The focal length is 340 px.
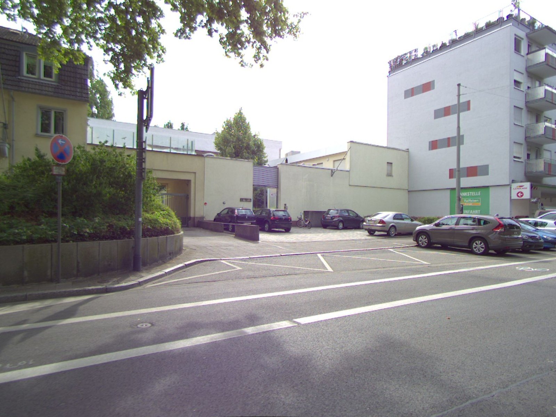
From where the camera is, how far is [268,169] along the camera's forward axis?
89.9 ft

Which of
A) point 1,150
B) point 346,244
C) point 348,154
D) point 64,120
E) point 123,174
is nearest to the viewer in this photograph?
point 123,174

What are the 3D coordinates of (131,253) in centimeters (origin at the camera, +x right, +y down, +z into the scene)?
(-374, 111, 859)

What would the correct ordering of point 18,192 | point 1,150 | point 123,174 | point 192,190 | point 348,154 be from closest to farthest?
point 18,192 → point 123,174 → point 1,150 → point 192,190 → point 348,154

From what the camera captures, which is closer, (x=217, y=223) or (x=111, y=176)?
(x=111, y=176)

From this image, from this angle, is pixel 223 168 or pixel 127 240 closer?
pixel 127 240

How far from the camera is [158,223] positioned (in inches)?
406

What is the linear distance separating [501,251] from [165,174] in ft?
63.3

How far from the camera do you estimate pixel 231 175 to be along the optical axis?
2553 cm

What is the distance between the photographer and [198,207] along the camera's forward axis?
24.1m

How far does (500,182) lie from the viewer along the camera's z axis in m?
28.6

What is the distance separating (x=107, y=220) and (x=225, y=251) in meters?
4.78

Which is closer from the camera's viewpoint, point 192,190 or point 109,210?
point 109,210

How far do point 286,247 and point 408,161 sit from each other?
26120 mm

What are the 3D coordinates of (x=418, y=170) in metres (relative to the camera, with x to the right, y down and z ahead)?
(13.97, -3.66, 34.76)

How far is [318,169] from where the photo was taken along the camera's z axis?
29.7 m

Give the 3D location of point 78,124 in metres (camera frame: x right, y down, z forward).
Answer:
(-11.73, -4.73, 19.66)

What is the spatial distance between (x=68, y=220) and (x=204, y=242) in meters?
6.69

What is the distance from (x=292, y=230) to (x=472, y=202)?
18815mm

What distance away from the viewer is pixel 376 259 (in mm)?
11661

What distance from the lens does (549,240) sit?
16.8m

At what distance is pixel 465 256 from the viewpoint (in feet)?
42.5

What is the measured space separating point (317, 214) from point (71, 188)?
2035 centimetres
